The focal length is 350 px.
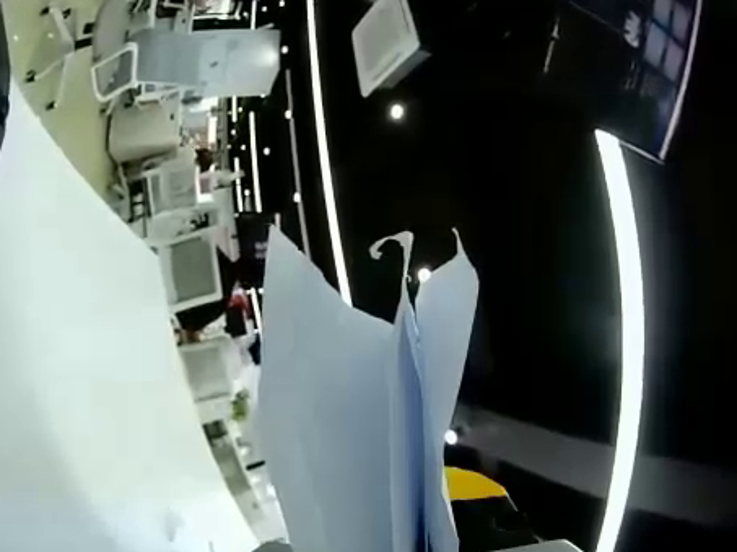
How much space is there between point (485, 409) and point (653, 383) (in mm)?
1574

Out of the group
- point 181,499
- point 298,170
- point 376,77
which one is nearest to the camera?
point 181,499

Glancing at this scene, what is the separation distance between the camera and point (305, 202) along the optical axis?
5.519 meters

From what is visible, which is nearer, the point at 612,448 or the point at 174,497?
the point at 174,497

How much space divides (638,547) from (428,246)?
3.336m

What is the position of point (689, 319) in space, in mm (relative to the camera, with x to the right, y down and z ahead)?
(1778, 203, 1277)

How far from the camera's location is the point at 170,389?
0.541 metres

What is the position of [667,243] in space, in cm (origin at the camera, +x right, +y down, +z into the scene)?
(164.3, -22.7, 136.3)

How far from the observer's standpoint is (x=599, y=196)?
67.53 inches

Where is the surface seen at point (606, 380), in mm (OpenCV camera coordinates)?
(1550, 665, 1781)

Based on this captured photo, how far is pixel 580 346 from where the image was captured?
1.953m

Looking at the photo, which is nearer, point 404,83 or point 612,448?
point 612,448

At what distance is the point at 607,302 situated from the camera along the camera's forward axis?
1753 mm

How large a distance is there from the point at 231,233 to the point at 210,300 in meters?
1.152

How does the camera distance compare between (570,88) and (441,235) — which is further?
(441,235)

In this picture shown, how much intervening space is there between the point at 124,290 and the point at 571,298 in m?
2.320

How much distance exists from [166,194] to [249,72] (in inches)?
153.46

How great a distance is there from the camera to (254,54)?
506.9 cm

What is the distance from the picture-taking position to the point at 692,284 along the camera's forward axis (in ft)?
4.107

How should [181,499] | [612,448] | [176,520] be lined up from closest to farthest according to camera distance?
1. [176,520]
2. [181,499]
3. [612,448]

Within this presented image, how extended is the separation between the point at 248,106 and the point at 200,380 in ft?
19.142

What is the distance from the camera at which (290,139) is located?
5725 millimetres

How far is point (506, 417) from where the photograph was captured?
2574mm
